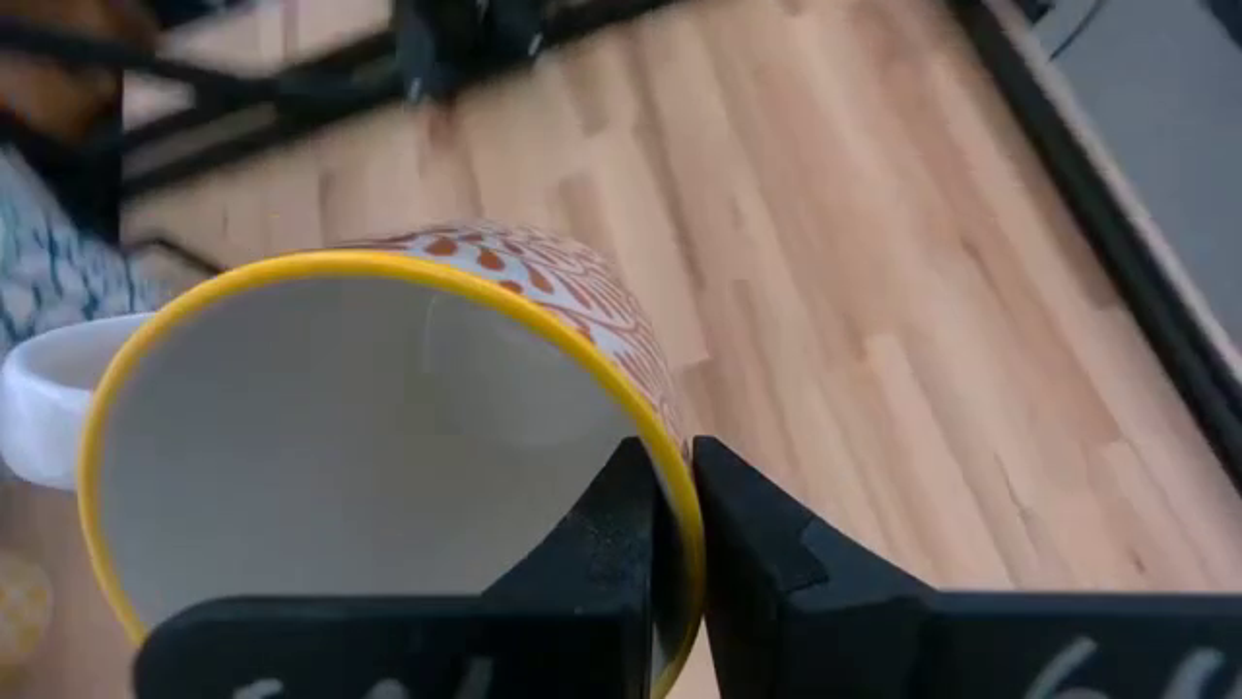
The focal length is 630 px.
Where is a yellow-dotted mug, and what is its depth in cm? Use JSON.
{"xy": [369, 406], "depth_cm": 13.8}
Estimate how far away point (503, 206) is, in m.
0.518
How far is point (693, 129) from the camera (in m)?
0.505
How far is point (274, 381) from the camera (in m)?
0.117
